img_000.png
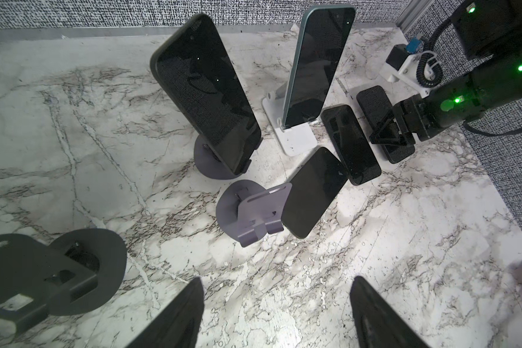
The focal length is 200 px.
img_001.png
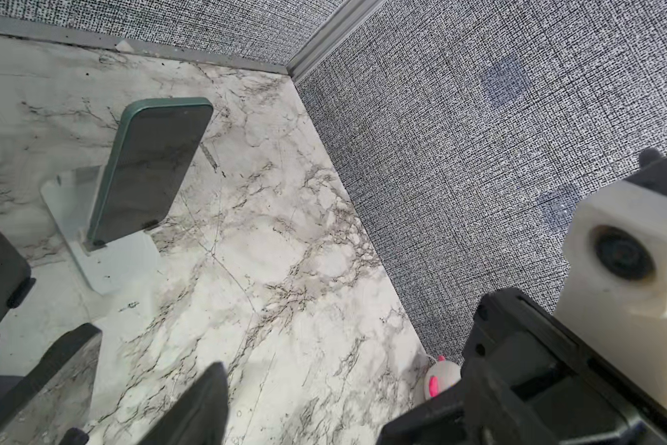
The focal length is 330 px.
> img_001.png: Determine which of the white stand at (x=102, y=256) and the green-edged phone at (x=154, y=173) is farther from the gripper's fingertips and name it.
The white stand
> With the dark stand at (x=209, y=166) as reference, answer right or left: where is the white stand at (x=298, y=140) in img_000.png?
Right
